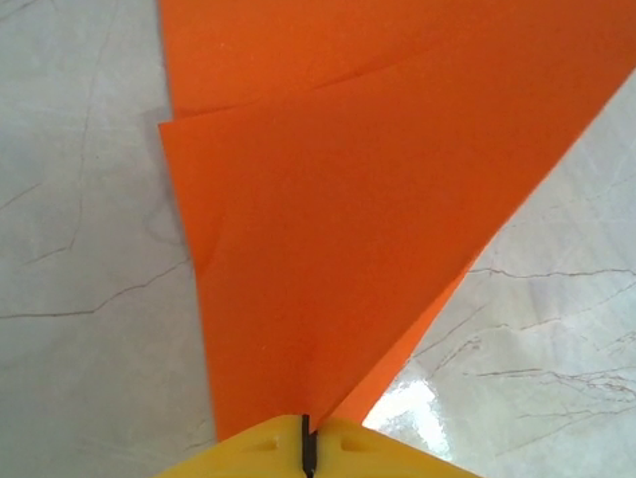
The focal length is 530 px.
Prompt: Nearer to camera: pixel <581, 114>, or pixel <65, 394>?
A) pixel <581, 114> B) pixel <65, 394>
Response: B) pixel <65, 394>

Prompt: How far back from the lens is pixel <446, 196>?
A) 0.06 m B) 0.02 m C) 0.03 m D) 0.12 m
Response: D) 0.12 m

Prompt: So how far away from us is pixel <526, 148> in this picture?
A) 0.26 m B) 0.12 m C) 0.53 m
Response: B) 0.12 m

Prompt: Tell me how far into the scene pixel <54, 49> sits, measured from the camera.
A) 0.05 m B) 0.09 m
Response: B) 0.09 m

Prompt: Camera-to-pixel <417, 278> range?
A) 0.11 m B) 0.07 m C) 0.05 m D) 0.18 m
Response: A) 0.11 m

